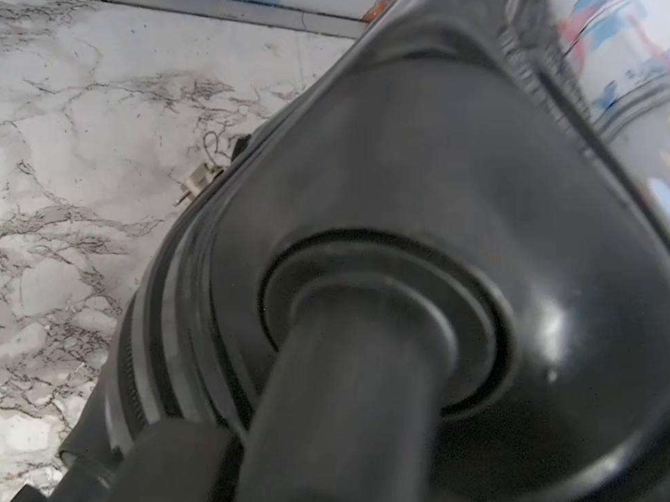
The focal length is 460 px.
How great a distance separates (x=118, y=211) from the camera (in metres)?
0.36

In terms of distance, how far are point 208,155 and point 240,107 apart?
59mm

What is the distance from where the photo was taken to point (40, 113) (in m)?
0.34

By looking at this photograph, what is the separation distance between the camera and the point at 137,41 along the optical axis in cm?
40.0

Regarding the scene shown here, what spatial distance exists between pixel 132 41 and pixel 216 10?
9.4 centimetres

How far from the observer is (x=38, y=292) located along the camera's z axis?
1.037 feet

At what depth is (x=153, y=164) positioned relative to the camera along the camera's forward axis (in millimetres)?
384

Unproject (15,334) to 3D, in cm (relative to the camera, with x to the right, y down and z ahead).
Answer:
(-23.7, 5.8, 30.2)

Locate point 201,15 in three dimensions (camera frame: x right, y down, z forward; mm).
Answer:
(-132, -213, 440)

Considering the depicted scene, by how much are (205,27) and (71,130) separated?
0.16 metres

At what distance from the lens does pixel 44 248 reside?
0.33m

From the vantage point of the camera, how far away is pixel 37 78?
1.143ft

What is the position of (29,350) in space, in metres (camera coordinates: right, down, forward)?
(-0.227, 0.070, 0.305)

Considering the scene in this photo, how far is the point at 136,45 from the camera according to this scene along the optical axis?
0.40m

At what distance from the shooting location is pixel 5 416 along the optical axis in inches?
11.35
